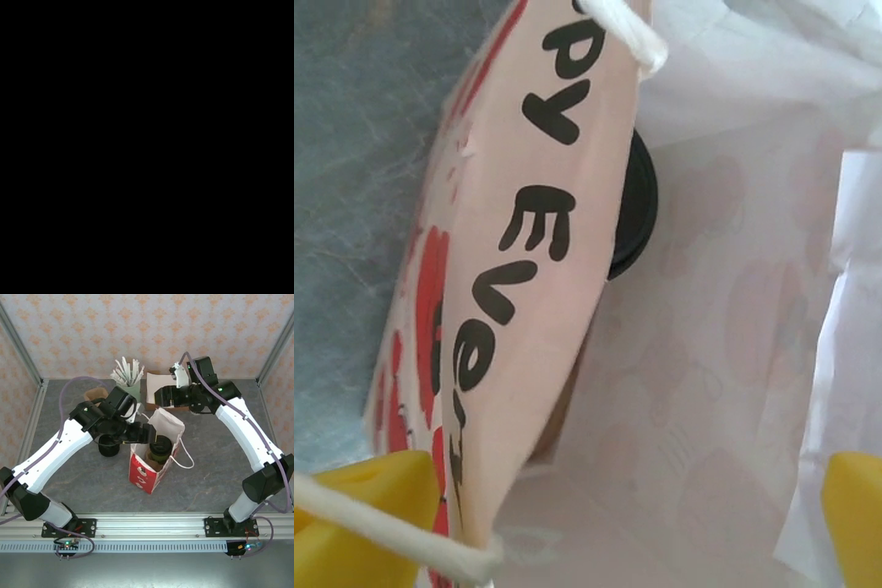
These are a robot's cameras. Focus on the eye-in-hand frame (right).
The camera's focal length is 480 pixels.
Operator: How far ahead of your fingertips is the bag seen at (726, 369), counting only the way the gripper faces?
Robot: 10.3 cm
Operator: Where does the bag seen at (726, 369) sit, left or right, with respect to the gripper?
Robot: right
